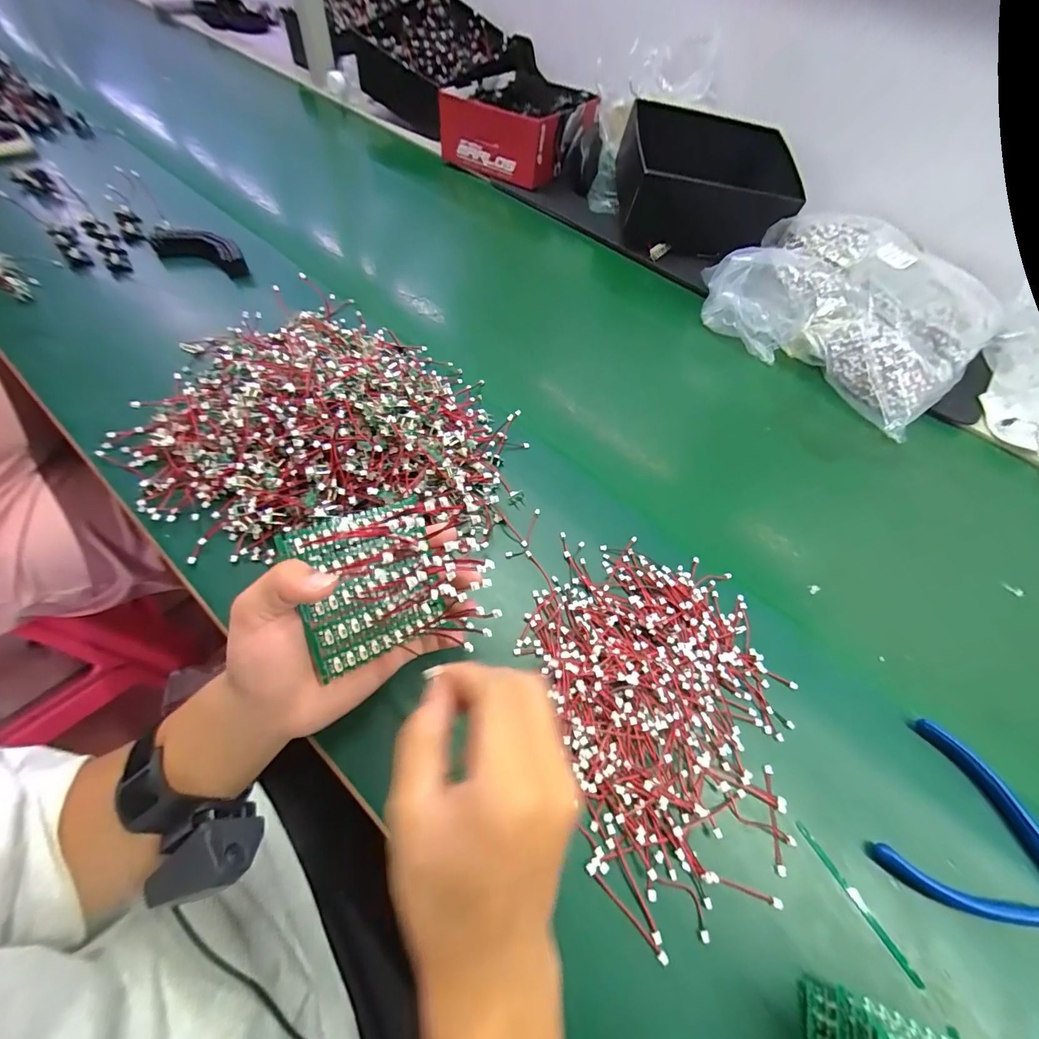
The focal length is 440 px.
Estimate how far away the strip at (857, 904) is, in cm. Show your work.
Opposite edges: (799, 822), (924, 990)
True size ~ 12.4 cm
Size in the image = sqrt((924 - 799)**2 + (990 - 822)**2) = 209 px
Depth = focal length * true size / size in the image = 440 * 12.4 / 209 = 26.1 cm
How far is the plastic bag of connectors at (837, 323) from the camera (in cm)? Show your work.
Opposite edges: (728, 254), (950, 390)
True size ~ 33.4 cm
Size in the image = sqrt((950 - 728)**2 + (390 - 254)**2) = 260 px
Depth = focal length * true size / size in the image = 440 * 33.4 / 260 = 56.5 cm
